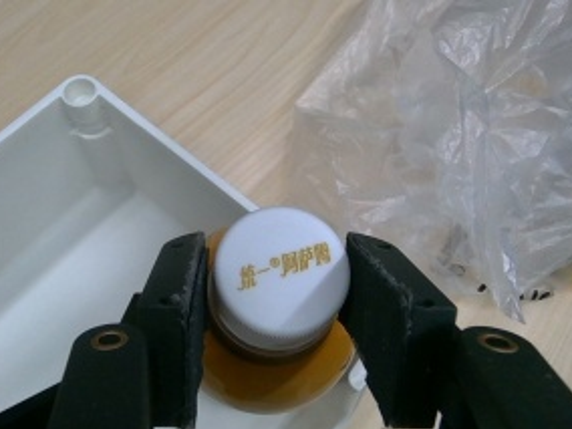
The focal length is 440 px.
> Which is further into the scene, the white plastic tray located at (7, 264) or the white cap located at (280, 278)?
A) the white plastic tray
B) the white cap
A) the white plastic tray
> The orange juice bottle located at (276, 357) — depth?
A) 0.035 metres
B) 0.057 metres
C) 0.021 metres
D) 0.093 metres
D) 0.093 metres
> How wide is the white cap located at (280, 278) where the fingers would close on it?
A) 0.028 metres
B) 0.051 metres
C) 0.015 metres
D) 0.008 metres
A) 0.028 metres
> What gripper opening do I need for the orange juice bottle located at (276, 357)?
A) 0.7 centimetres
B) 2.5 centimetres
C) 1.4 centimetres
B) 2.5 centimetres
